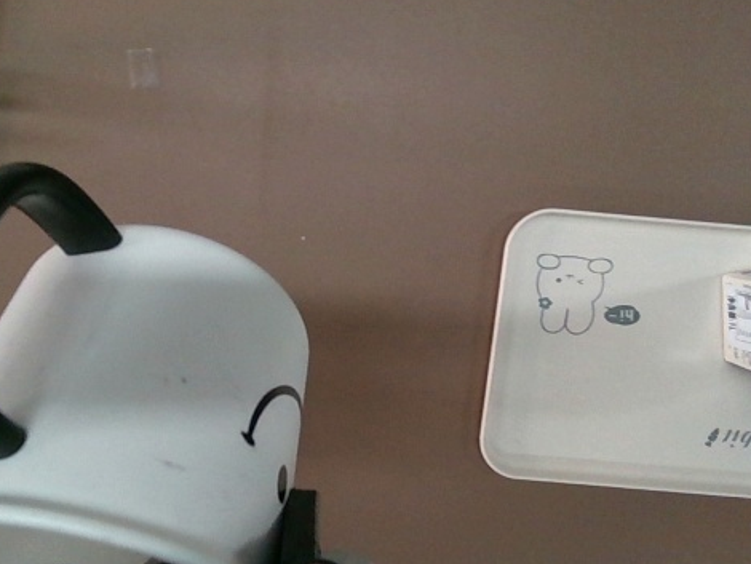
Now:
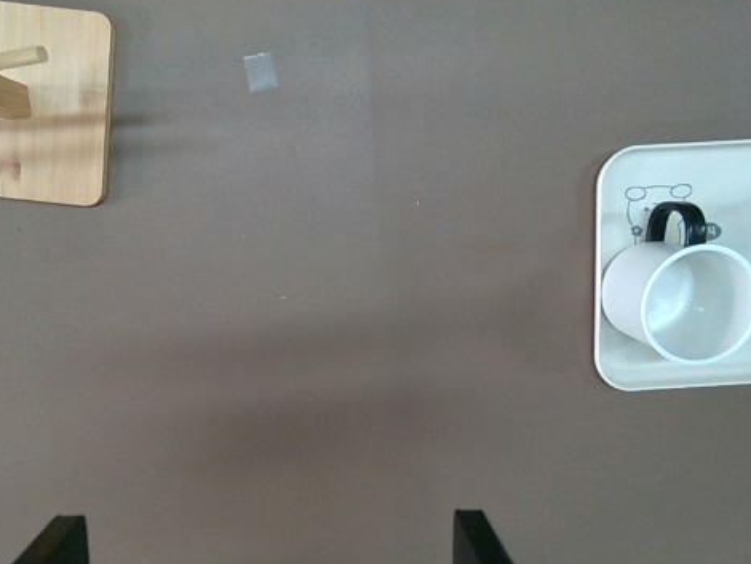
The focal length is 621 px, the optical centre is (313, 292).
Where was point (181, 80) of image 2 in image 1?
[56, 66]
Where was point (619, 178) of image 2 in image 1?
[531, 241]
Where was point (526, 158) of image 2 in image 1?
[430, 206]
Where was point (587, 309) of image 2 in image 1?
[478, 378]
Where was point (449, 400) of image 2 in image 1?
[314, 458]
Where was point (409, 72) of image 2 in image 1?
[310, 92]
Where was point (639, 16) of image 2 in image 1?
[577, 65]
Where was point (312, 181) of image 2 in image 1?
[188, 197]
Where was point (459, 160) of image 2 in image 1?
[354, 197]
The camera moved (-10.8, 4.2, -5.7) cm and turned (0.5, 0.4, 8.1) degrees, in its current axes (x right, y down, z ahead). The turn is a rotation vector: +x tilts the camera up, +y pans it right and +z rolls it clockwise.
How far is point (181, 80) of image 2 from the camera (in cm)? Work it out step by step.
Same point in image 1: (56, 66)
Lens distortion: small
Corrected for the turn = (56, 66) rotated by (-0.5, -0.4, -8.1) degrees = (23, 110)
Parallax in x = 23 - 181 = -158 px
Pixels from centre = 23 - 313 = -290 px
Depth = (focal length * move right - pixels from centre * move ahead) / parallax = (621 * (-10.8) - (-290) * (-5.7)) / (-158) = (-6706.8 - 1653) / (-158) = -8359.8 / (-158) = 52.9 cm
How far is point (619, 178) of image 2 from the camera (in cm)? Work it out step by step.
Same point in image 1: (531, 241)
Lens distortion: small
Corrected for the turn = (531, 241) rotated by (-0.5, -0.4, -8.1) degrees = (517, 217)
Parallax in x = 517 - 619 = -102 px
Pixels from centre = 517 - 313 = 204 px
Depth = (focal length * move right - pixels from centre * move ahead) / parallax = (621 * (-10.8) - 204 * (-5.7)) / (-102) = (-6706.8 - (-1162.8)) / (-102) = -5544 / (-102) = 54.4 cm
